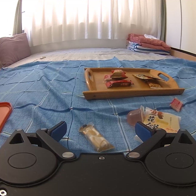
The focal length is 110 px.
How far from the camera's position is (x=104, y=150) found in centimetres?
16.9

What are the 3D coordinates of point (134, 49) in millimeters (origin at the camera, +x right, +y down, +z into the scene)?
(472, -636, 1320)

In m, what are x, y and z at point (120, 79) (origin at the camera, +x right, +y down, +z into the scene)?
(0.081, -0.068, 0.405)

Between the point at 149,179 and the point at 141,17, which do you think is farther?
the point at 141,17

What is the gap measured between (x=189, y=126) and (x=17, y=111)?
461 mm

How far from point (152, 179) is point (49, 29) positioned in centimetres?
180.3

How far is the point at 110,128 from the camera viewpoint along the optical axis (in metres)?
0.216

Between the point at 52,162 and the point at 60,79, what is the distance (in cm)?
43.5

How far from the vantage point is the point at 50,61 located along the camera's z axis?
704 millimetres

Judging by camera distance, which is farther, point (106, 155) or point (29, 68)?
point (29, 68)

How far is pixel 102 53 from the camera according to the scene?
1.040m

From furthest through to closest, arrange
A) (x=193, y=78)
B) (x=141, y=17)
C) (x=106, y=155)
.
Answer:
(x=141, y=17), (x=193, y=78), (x=106, y=155)

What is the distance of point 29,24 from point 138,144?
6.346ft

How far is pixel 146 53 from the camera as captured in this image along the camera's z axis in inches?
48.50

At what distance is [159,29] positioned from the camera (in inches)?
56.24

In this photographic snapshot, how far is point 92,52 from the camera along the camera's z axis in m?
1.163

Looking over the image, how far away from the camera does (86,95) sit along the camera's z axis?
30.7 cm
